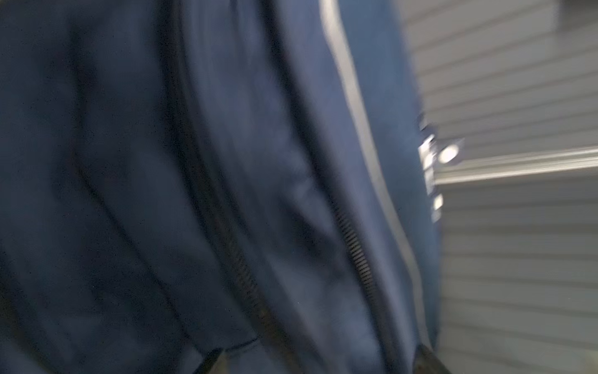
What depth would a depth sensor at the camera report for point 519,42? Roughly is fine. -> That's 46 cm.
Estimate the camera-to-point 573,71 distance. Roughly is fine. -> Estimated at 47 cm.
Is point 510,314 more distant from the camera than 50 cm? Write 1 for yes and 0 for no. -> 1
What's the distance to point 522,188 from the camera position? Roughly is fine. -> Its depth is about 69 cm.
